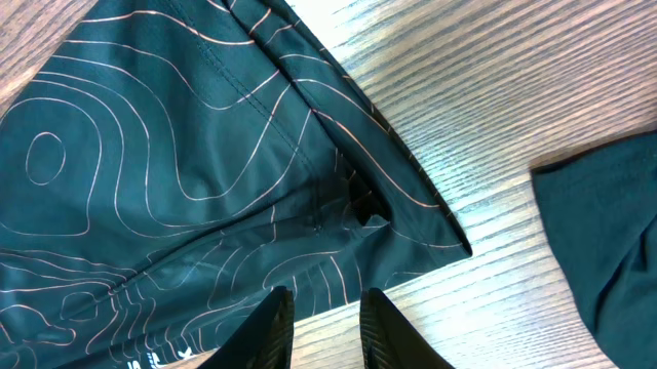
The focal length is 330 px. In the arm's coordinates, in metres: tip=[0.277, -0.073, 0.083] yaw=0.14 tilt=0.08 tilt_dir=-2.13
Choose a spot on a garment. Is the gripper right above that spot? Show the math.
Garment: pixel (593, 189)
Where the gripper would land: (335, 168)
Offset right in the image ≈ 0.129 m
Offset up in the image ≈ -0.003 m
Image right, in the arm's axes = (cos(yaw), sin(yaw)) = (cos(0.14), sin(0.14)) = (0.990, 0.140)
Image up, in the arm's axes = (-sin(yaw), cos(yaw)) = (-0.140, 0.990)
Move = offset right × image right + offset up × image up = 0.129 × (0.990, 0.140) + (-0.003) × (-0.140, 0.990) = (0.128, 0.015) m
New position = tip + move = (0.277, -0.073) + (0.128, 0.015) = (0.405, -0.058) m
Length of the move = √(0.128² + 0.015²) = 0.129 m
Lined up (within 0.02 m)? 0.129 ≥ 0.02, so no
